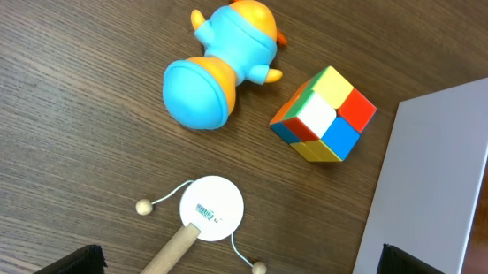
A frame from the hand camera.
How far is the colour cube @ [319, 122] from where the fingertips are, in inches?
~5.3 inches.

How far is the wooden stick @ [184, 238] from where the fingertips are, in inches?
~4.9 inches.

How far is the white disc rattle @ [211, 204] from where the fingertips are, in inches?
~5.0 inches.

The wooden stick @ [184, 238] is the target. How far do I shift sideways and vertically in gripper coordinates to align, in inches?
Left: 1.7 inches and down: 2.9 inches.

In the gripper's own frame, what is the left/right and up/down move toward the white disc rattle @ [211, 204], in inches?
Left: 0.9 inches and down: 2.3 inches.

